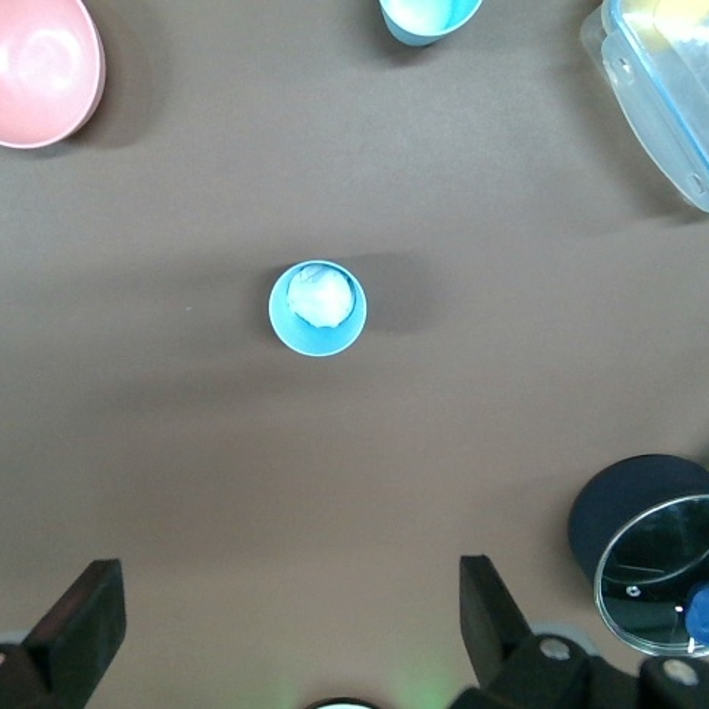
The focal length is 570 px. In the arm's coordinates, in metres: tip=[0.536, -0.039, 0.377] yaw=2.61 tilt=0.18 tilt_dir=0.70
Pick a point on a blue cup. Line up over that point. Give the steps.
Blue cup: pixel (309, 340)
Going straight down, the gripper lands at: (340, 307)
Gap right in the image ≈ -0.026 m
Gap up in the image ≈ -0.026 m
Image right, in the arm's axes = (cos(yaw), sin(yaw)) = (cos(2.61), sin(2.61)) = (-0.862, 0.507)
Image up, in the arm's axes = (-sin(yaw), cos(yaw)) = (-0.507, -0.862)
Move = gap right × image right + gap up × image up = -0.026 × (-0.862, 0.507) + (-0.026) × (-0.507, -0.862) = (0.036, 0.009) m
Goal = tip + move = (0.536, -0.039) + (0.036, 0.009) = (0.572, -0.030) m
Length of the move = √(0.036² + 0.009²) = 0.037 m
Lined up already (within 0.02 m)? 0.037 ≥ 0.02, so no
